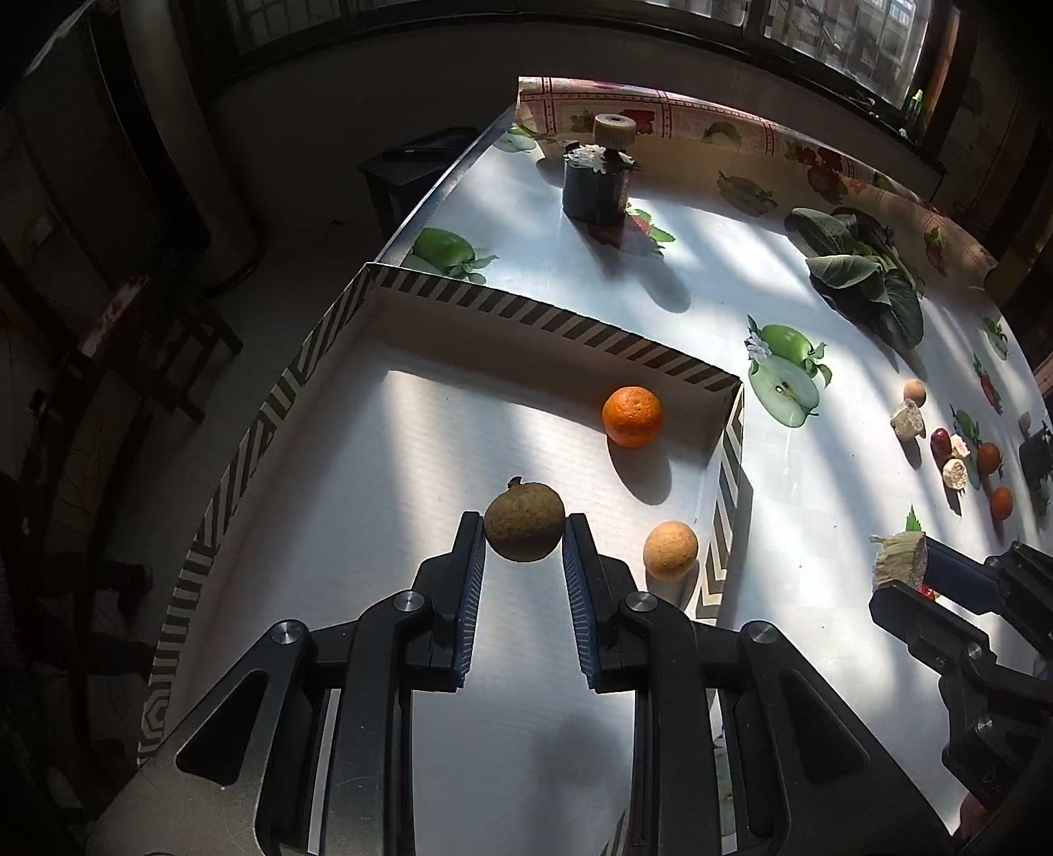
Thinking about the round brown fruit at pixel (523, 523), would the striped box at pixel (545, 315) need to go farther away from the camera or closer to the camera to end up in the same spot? closer
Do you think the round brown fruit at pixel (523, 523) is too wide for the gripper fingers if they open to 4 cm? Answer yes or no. no
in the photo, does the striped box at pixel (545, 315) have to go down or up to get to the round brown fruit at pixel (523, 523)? down
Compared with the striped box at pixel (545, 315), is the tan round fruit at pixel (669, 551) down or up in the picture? down
